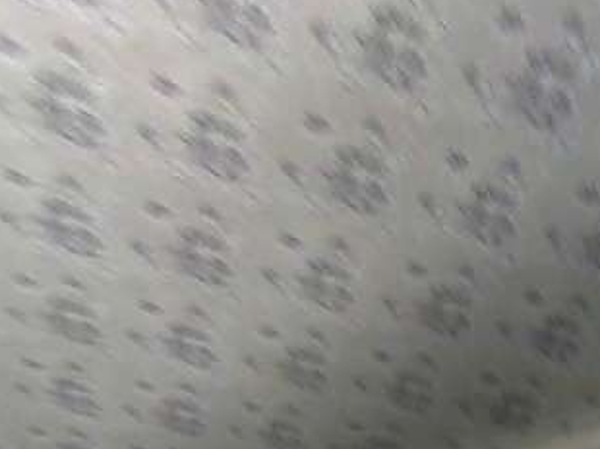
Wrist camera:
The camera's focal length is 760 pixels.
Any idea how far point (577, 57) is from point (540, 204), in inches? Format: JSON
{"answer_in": 3.8}
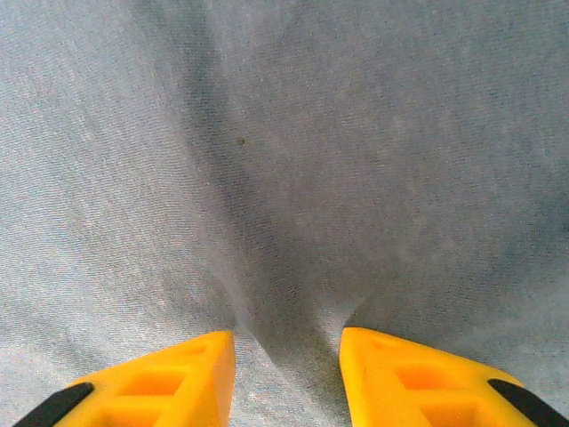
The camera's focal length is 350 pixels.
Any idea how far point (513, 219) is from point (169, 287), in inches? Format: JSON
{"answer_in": 3.5}
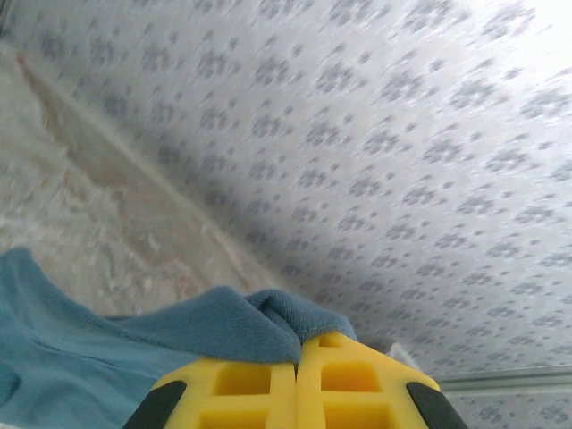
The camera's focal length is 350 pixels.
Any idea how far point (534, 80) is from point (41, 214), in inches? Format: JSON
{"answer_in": 25.6}
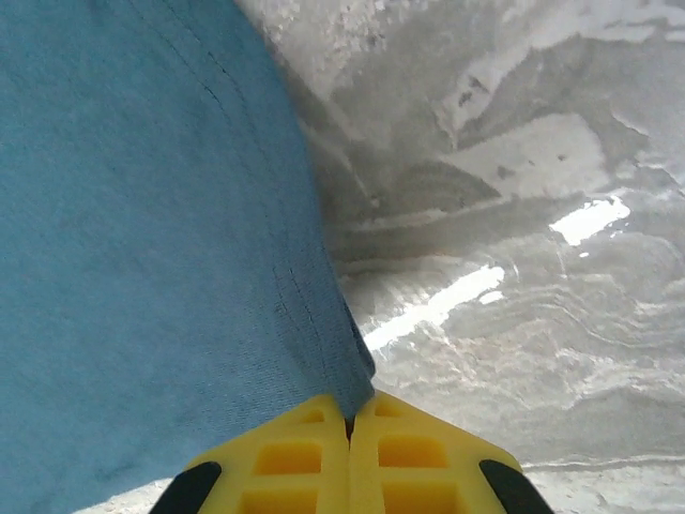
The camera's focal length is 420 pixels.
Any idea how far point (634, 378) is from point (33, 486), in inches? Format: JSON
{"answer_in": 9.4}
